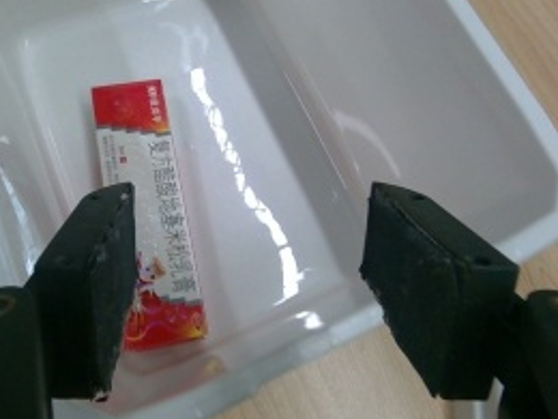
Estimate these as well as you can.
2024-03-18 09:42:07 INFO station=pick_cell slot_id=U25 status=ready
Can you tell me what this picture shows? A slim red and white box with Chinese writing lies in a white plastic container on a wood-grain surface, with two black gripper fingers in the foreground.
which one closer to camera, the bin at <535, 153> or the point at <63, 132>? bin at <535, 153>
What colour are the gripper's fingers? The gripper's fingers are black.
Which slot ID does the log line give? The slot ID is U25.
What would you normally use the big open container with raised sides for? Holding or sorting items
